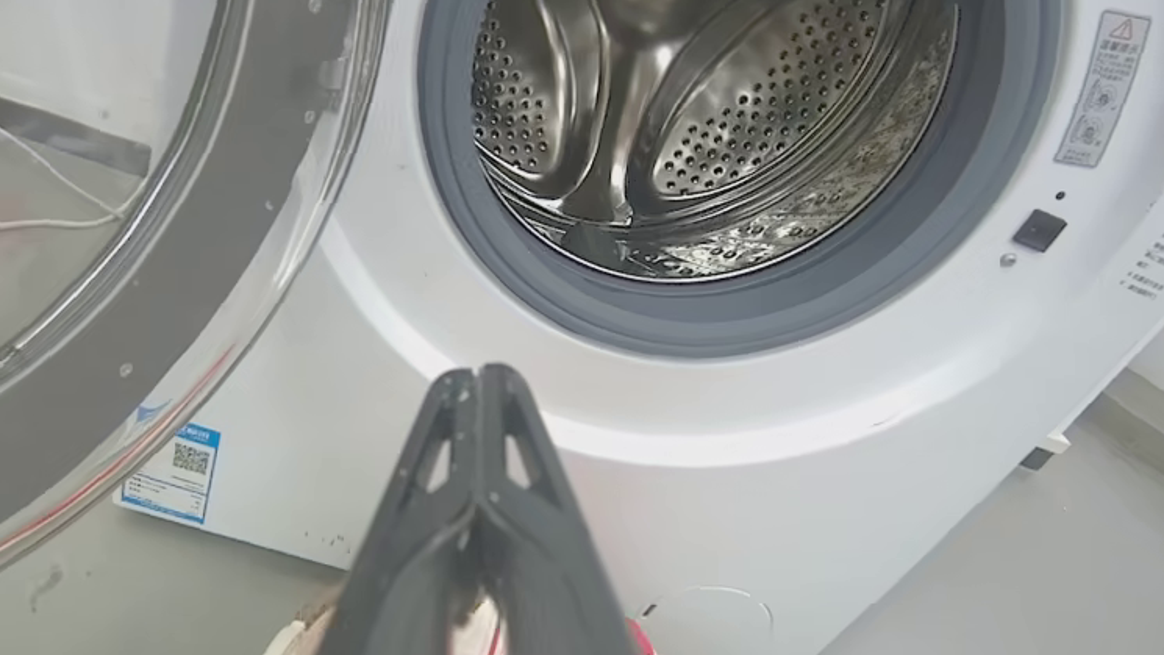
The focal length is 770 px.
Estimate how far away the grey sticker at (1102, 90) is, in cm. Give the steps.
Actual span ≈ 8.1 cm
Endpoints: (1078, 166), (1128, 13)
Apparent span = sqrt((1128 - 1078)^2 + (166 - 13)^2) = 161 px
Depth = focal length * actual span / apparent span = 770 * 8.1 / 161 = 38.7 cm
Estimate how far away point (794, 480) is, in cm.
54.4
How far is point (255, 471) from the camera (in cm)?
58.0
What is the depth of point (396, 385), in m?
0.520
